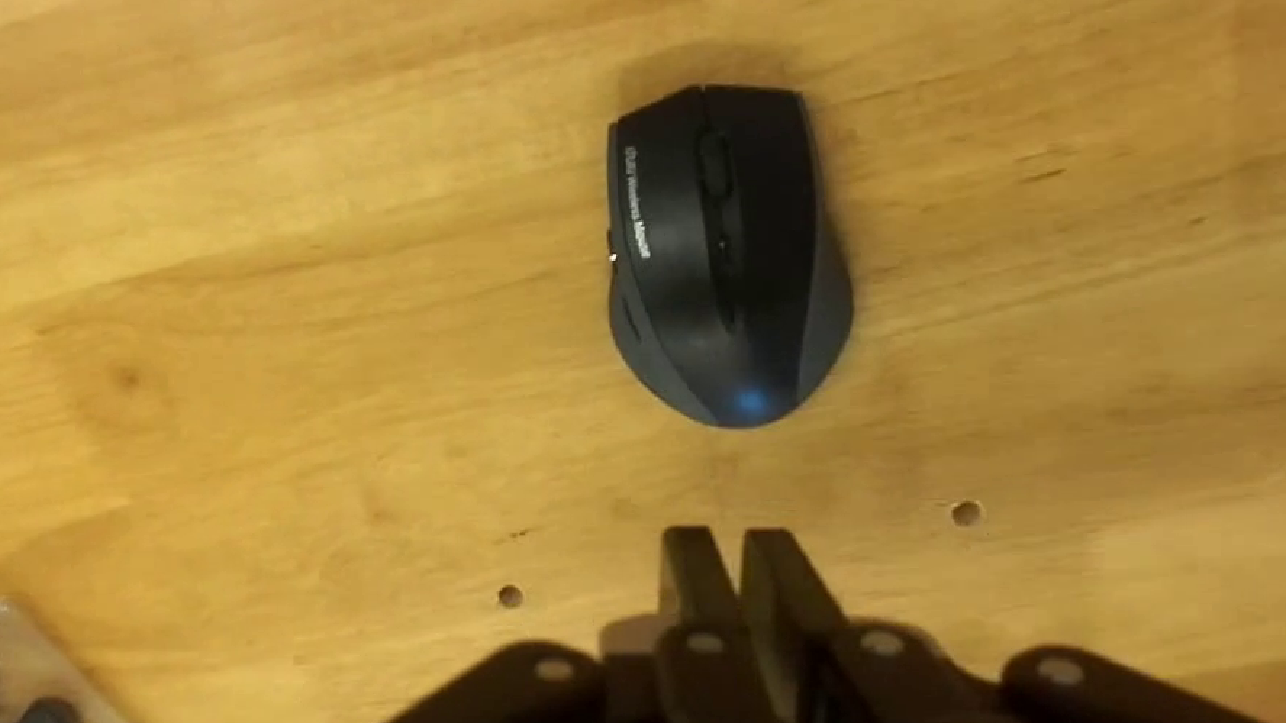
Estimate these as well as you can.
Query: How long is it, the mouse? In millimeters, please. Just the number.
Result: 93
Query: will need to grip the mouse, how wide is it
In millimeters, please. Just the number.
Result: 63
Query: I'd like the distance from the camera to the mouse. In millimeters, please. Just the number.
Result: 277
